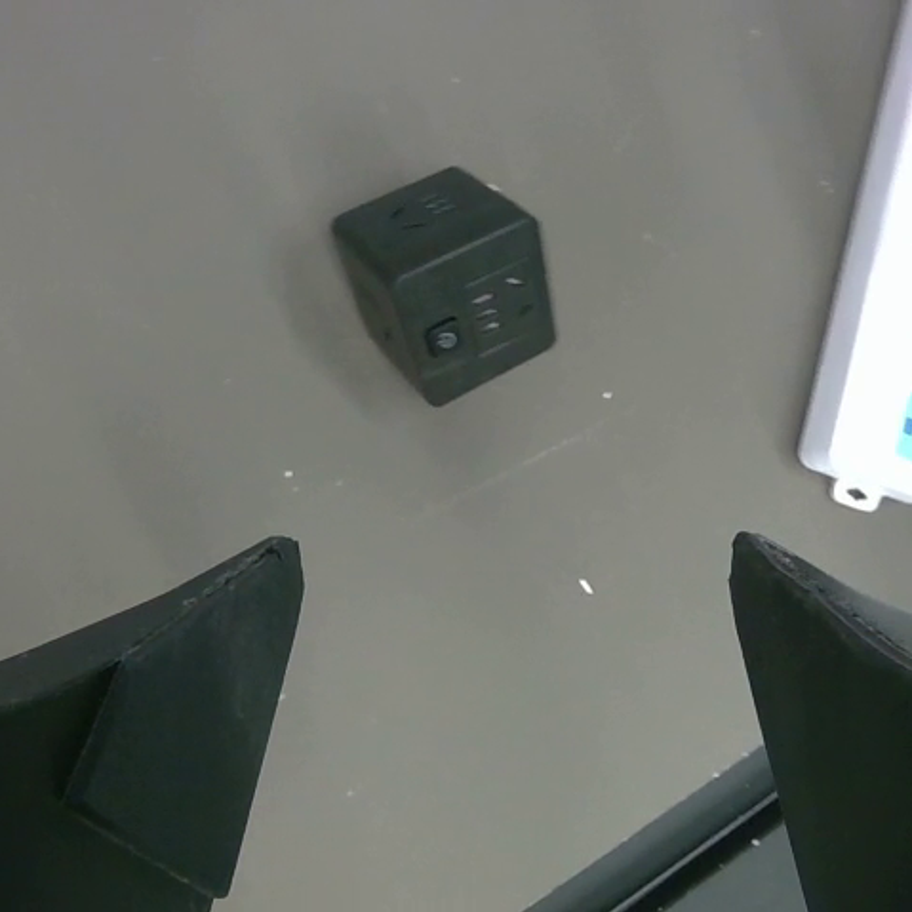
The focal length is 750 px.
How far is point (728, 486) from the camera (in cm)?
36.8
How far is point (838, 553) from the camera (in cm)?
38.6
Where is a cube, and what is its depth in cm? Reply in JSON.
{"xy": [442, 256], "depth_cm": 24.8}
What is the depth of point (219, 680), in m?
0.109
